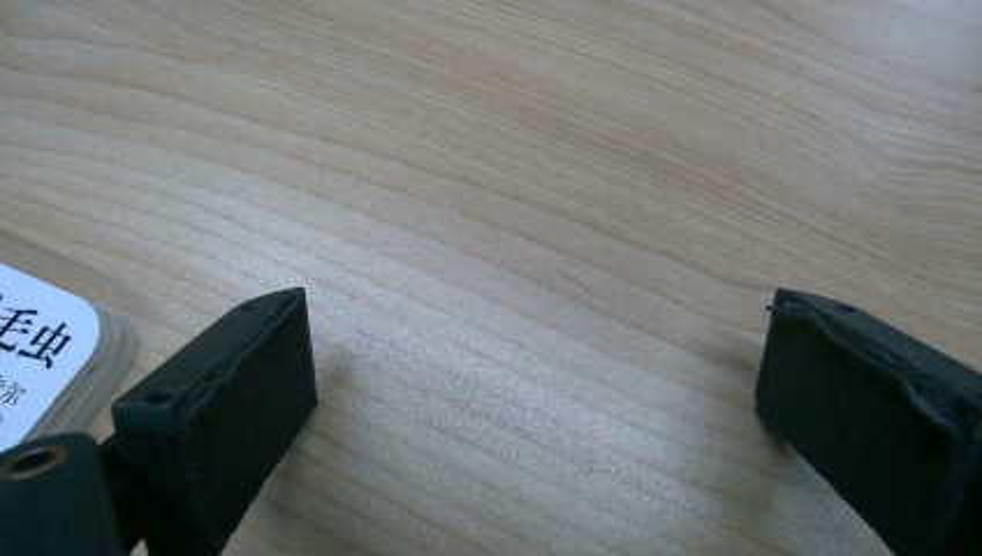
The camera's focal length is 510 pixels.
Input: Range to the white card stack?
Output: 0.091 meters
